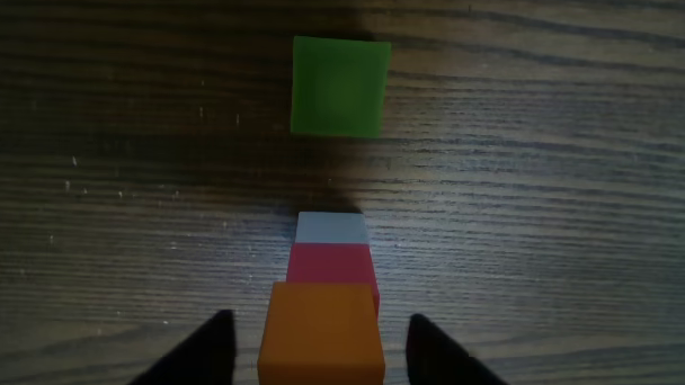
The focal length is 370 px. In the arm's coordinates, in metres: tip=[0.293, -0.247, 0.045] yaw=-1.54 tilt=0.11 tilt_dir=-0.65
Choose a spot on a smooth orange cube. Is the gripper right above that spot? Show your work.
Smooth orange cube: pixel (320, 364)
Going straight down, the gripper lands at: (317, 236)
Gap right in the image ~ 0.000 m
Gap up in the image ~ 0.012 m (measured in the arm's xy plane; from this camera angle, the point appears below the landing spot)
Image right, in the arm's axes = (cos(yaw), sin(yaw)) = (cos(-1.54), sin(-1.54)) = (0.031, -1.000)
Image up, in the arm's axes = (-sin(yaw), cos(yaw)) = (1.000, 0.031)
Move = gap right * image right + gap up * image up = 0.000 * (0.031, -1.000) + 0.012 * (1.000, 0.031) = (0.012, 0.000) m
New position = tip + move = (0.293, -0.247) + (0.012, 0.000) = (0.305, -0.247) m
Length of the move = sqrt(0.012**2 + 0.000**2) = 0.012 m
Lined up (within 0.02 m)? 0.012 < 0.02, so yes
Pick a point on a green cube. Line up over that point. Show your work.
Green cube: pixel (340, 65)
Going straight down, the gripper lands at: (317, 236)
Gap right in the image ~ 0.007 m
Gap up in the image ~ 0.066 m
Image right, in the arm's axes = (cos(yaw), sin(yaw)) = (cos(-1.54), sin(-1.54)) = (0.031, -1.000)
Image up, in the arm's axes = (-sin(yaw), cos(yaw)) = (1.000, 0.031)
Move = gap right * image right + gap up * image up = 0.007 * (0.031, -1.000) + 0.066 * (1.000, 0.031) = (0.066, -0.005) m
New position = tip + move = (0.293, -0.247) + (0.066, -0.005) = (0.359, -0.252) m
Length of the move = sqrt(0.066**2 + (-0.005)**2) = 0.066 m
Lined up to begin with (within 0.02 m)? 0.066 >= 0.02, so no
